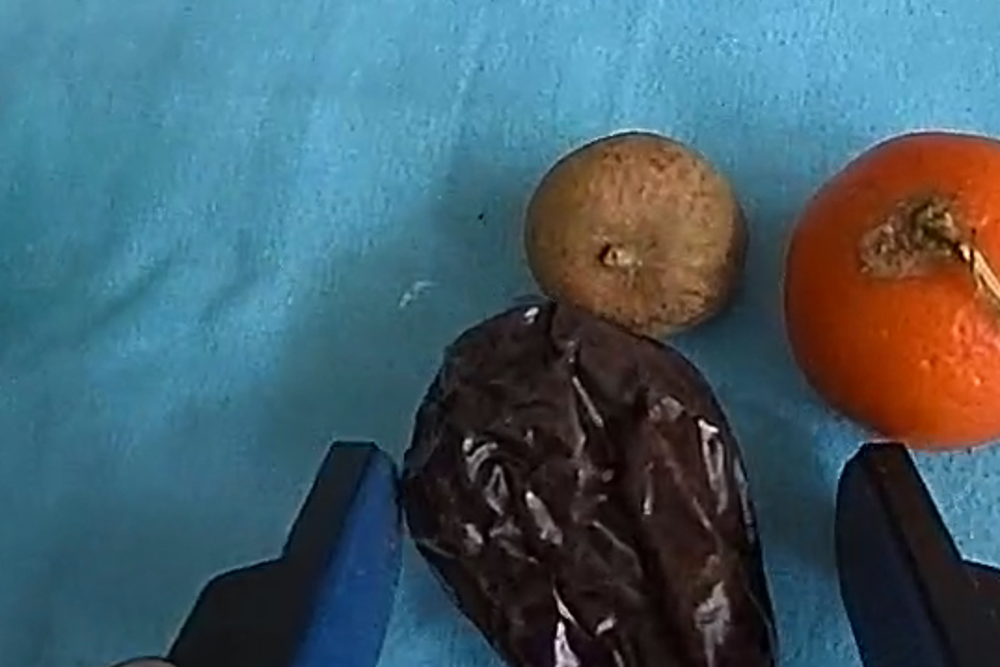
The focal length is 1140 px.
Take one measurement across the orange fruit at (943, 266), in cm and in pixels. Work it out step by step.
True size: about 3.4 cm
Opposite edges: (943, 133), (943, 446)
Apparent size = 446 - 133 = 313 px
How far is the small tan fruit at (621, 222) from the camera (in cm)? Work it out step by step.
True size: about 2.6 cm
Opposite edges: (537, 189), (741, 270)
Apparent size = sqrt((741 - 537)^2 + (270 - 189)^2) = 219 px
Depth = focal length * true size / apparent size = 1140 * 2.6 / 219 = 13.5 cm
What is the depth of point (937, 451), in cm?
12.7
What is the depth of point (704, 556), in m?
0.102
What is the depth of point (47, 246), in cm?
17.2
